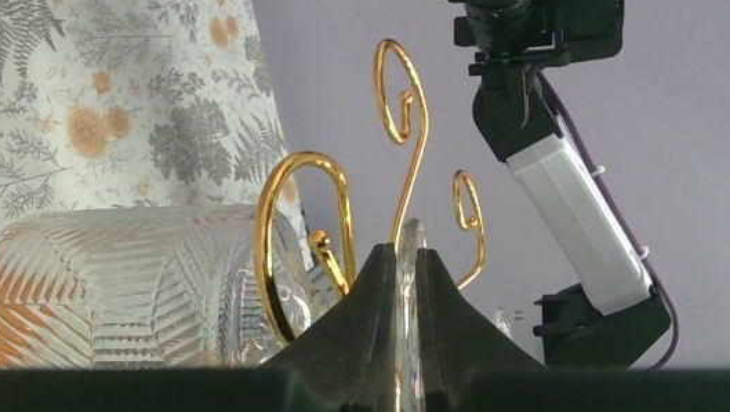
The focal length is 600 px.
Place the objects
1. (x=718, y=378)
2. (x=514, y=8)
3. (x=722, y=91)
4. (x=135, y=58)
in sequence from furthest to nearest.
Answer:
(x=722, y=91), (x=135, y=58), (x=514, y=8), (x=718, y=378)

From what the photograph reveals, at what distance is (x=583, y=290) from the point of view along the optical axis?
56.5cm

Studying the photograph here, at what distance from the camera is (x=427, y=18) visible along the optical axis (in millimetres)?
873

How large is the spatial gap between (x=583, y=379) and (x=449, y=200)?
0.896m

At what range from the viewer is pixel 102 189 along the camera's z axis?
1.812ft

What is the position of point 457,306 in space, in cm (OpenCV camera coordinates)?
(1.6, 1.7, 10.1)

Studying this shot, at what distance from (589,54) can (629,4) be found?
0.406 m

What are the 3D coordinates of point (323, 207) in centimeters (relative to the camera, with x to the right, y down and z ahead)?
(-6.4, 0.1, 97.2)

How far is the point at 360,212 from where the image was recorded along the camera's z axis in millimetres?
972

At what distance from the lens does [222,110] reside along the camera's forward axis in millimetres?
754

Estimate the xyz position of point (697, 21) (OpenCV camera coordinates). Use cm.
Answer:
(45.2, -25.1, 75.2)

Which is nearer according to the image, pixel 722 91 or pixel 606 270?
pixel 606 270

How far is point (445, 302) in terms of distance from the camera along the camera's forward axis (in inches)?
4.05

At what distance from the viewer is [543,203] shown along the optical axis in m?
0.508

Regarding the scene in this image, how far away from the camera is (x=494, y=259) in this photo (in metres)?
0.912

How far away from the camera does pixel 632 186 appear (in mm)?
823

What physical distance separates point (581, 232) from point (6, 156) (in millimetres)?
466

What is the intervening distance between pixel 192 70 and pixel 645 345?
566 mm

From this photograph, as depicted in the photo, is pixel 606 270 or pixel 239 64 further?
pixel 239 64

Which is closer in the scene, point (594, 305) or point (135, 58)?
point (594, 305)

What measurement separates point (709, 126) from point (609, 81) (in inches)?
5.92

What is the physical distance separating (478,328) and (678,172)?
83.1cm

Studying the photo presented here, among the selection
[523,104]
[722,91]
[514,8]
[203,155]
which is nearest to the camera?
[514,8]
